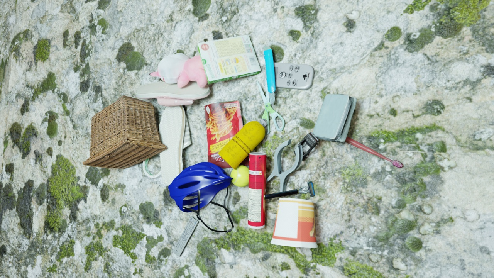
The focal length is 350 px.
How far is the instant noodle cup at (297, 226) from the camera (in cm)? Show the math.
Edge pixels: (293, 198), (293, 246)
Actual size parallel to the image plane ≈ 13.1 cm
Size in the image = 246 − 198 = 48 px
Distance = focal length × actual size ÷ size in the image = 350 × 13.1 ÷ 48 = 95.5 cm
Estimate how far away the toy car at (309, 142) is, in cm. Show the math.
Edge pixels: (318, 139), (302, 159)
Actual size parallel to the image plane ≈ 7.2 cm
Size in the image = √((318 − 302)² + (159 − 139)²) = 26 px
Distance = focal length × actual size ÷ size in the image = 350 × 7.2 ÷ 26 = 96.9 cm
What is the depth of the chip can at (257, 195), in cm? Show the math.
Edge pixels: (258, 152), (256, 228)
Actual size parallel to the image plane ≈ 22.2 cm
Size in the image = √((258 − 256)² + (228 − 152)²) = 76 px
Distance = focal length × actual size ÷ size in the image = 350 × 22.2 ÷ 76 = 102.2 cm
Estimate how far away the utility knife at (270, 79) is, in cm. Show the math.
Edge pixels: (267, 46), (273, 104)
Actual size parallel to the image plane ≈ 17.3 cm
Size in the image = √((273 − 267)² + (104 − 46)²) = 58 px
Distance = focal length × actual size ÷ size in the image = 350 × 17.3 ÷ 58 = 104.4 cm
